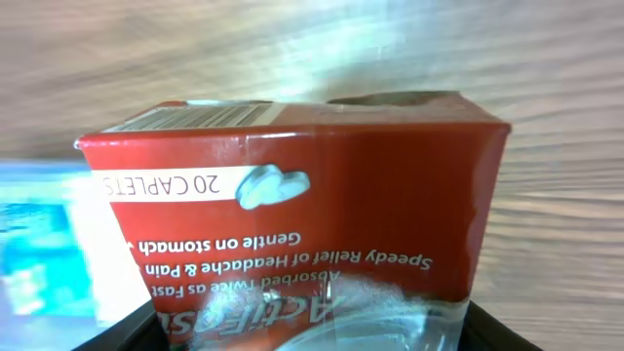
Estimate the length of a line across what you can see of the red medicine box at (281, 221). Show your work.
Physical size ≈ 6.8 cm
Edge pixels: (117, 221), (487, 221)
Size in the image = 487 − 117 = 370 px
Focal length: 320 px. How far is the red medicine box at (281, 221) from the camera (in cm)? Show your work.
Depth = focal length × physical size ÷ size in the image = 320 × 6.8 ÷ 370 = 5.9 cm
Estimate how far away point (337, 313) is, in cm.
6.6
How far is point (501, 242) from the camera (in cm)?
20.4
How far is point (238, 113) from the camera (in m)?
0.07
